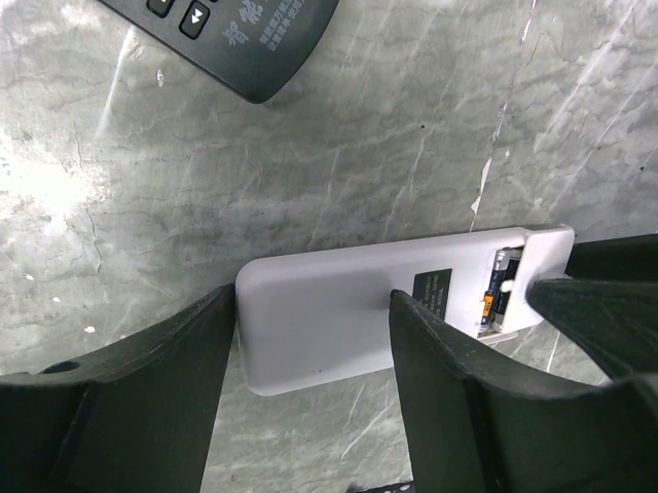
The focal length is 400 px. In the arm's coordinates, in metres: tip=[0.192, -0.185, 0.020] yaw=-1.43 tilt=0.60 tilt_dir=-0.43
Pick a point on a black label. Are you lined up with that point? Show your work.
Black label: pixel (430, 285)
Where the gripper would land if it went straight down: (311, 296)
Error right in the image ≈ 0.046 m
Error up in the image ≈ 0.001 m
Image right, in the arm's axes = (cos(yaw), sin(yaw)) = (cos(-1.43), sin(-1.43)) = (0.140, -0.990)
Image up, in the arm's axes = (-sin(yaw), cos(yaw)) = (0.990, 0.140)
Move = error right × image right + error up × image up = 0.046 × (0.140, -0.990) + 0.001 × (0.990, 0.140) = (0.007, -0.045) m
Target = tip + move = (0.192, -0.185) + (0.007, -0.045) = (0.199, -0.230) m
Length of the move = √(0.007² + (-0.045)²) = 0.046 m
Lined up (within 0.02 m)? 0.046 ≥ 0.02, so no
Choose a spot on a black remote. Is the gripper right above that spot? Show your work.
Black remote: pixel (252, 43)
Where the gripper would land if it went straight down: (311, 296)
Error right in the image ≈ -0.020 m
Error up in the image ≈ 0.083 m
Image right, in the arm's axes = (cos(yaw), sin(yaw)) = (cos(-1.43), sin(-1.43)) = (0.140, -0.990)
Image up, in the arm's axes = (-sin(yaw), cos(yaw)) = (0.990, 0.140)
Move = error right × image right + error up × image up = -0.020 × (0.140, -0.990) + 0.083 × (0.990, 0.140) = (0.079, 0.031) m
Target = tip + move = (0.192, -0.185) + (0.079, 0.031) = (0.271, -0.154) m
Length of the move = √(0.079² + 0.031²) = 0.085 m
Lined up (within 0.02 m)? 0.085 ≥ 0.02, so no
